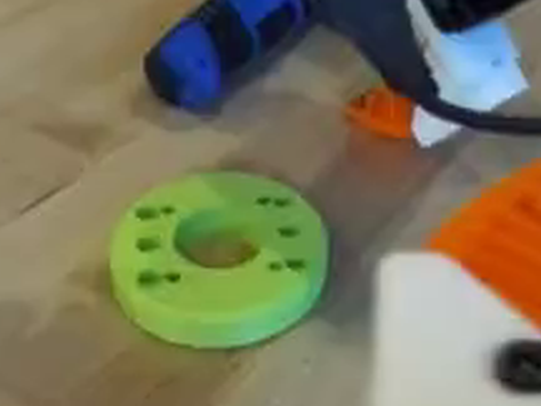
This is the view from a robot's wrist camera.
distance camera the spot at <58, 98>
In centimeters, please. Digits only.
49.9
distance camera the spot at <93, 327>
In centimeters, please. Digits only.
38.0
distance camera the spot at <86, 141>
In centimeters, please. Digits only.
47.1
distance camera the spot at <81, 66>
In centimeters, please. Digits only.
52.3
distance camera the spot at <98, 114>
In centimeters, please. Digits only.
49.0
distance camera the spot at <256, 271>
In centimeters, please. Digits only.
37.4
